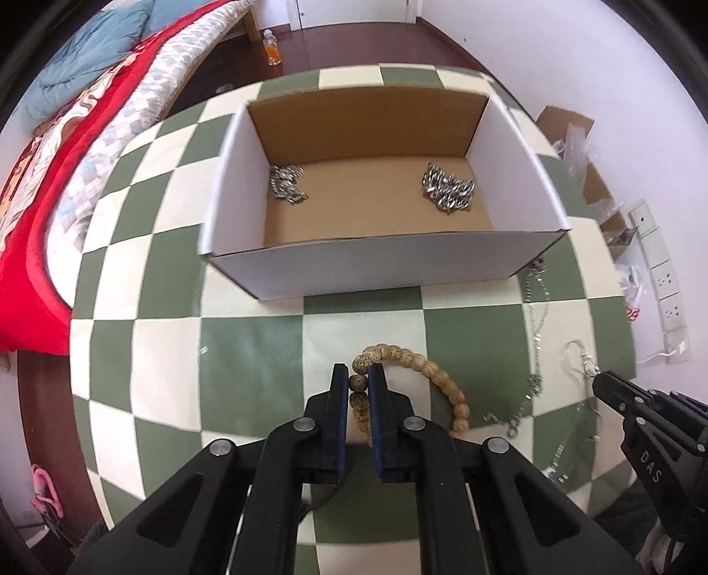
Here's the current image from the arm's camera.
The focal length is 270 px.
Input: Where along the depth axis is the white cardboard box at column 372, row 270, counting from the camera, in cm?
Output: 13.8 cm.
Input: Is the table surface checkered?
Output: Yes, the table surface has a checkered pattern.
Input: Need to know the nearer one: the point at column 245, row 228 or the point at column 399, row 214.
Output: The point at column 245, row 228.
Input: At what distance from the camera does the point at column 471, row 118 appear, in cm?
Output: 15.8 cm.
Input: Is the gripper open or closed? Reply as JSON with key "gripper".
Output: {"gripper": "closed"}
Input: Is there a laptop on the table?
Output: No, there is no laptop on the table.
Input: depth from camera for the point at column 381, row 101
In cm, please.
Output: 14.8 cm.
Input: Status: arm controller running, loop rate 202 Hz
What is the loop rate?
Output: The loop rate is 202 Hz.
